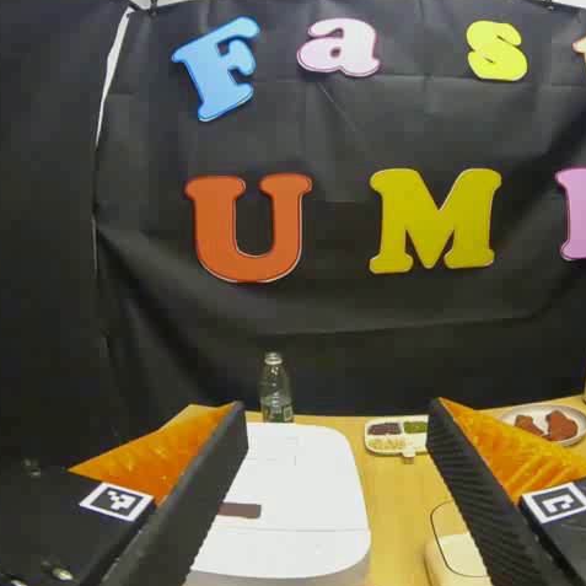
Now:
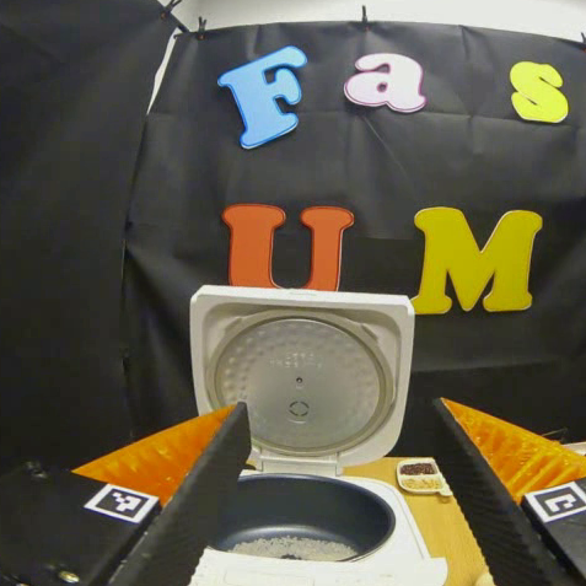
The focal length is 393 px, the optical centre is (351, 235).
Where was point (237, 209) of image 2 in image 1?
[198, 182]
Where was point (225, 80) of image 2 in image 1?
[179, 55]
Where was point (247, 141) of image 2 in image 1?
[204, 115]
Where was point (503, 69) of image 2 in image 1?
[459, 29]
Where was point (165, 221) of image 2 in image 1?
[131, 200]
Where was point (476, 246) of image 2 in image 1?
[434, 205]
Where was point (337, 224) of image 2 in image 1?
[295, 190]
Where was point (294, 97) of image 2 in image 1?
[248, 68]
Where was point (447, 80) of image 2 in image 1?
[402, 42]
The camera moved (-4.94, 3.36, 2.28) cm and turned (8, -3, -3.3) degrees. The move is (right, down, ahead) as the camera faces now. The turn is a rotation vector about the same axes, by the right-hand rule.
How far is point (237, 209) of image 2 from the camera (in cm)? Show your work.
Match in image 1: (198, 182)
Lens distortion: too large to triangulate
Depth ≈ 94.9 cm
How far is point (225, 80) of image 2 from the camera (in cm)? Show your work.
Match in image 1: (179, 55)
Lens distortion: too large to triangulate
Depth ≈ 102.2 cm
